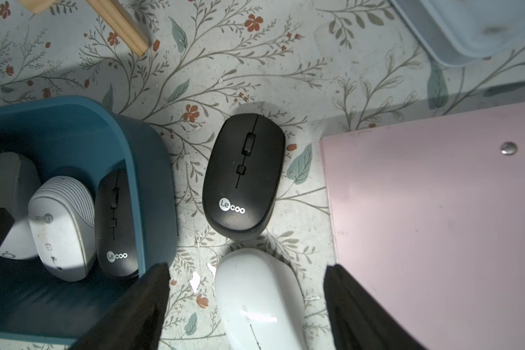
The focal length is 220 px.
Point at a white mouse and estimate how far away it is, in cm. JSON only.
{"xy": [260, 300], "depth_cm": 16.5}
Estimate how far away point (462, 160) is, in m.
0.14
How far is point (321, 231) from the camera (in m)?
0.18
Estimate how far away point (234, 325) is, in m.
0.17
